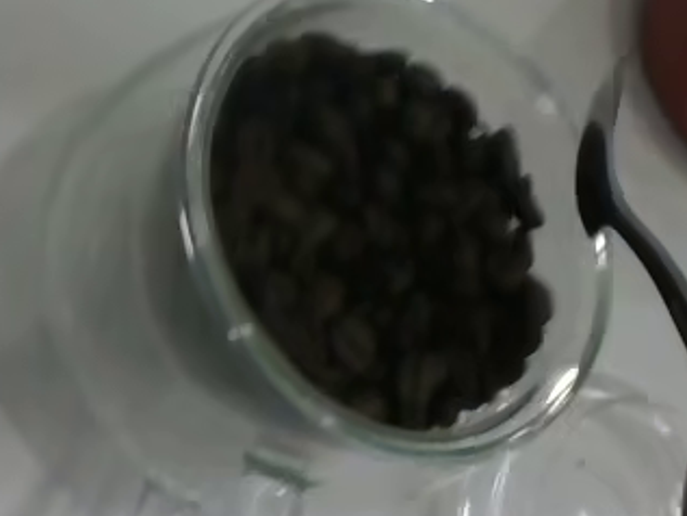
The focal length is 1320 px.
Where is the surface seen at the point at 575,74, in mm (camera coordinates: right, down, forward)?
(64, -51, 367)

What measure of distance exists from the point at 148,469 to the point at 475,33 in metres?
0.150

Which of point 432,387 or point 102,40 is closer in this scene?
point 432,387

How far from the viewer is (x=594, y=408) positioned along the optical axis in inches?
13.37

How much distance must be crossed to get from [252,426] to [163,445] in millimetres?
22

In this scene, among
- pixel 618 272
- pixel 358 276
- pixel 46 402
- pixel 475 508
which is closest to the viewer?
pixel 358 276

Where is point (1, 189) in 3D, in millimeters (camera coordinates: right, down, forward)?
(-69, -14, 266)

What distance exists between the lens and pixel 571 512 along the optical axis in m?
0.327

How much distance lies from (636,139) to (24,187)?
181 mm

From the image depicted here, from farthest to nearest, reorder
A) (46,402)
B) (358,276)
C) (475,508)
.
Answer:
(475,508), (46,402), (358,276)

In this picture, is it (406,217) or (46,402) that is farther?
(46,402)

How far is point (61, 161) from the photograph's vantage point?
0.899ft

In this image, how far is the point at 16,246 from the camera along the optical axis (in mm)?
265

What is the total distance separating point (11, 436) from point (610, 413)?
0.516 ft

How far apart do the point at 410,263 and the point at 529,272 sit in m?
0.028

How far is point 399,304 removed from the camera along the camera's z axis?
223 millimetres

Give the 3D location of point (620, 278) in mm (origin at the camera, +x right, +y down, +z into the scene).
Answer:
(74, 6, 357)

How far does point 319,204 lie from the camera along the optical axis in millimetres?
217

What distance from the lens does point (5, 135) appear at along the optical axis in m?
0.270

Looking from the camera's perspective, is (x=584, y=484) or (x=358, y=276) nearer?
(x=358, y=276)

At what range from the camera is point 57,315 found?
26.6 centimetres

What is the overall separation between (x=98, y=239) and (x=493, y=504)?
11.4cm

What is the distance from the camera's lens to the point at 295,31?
22.1cm
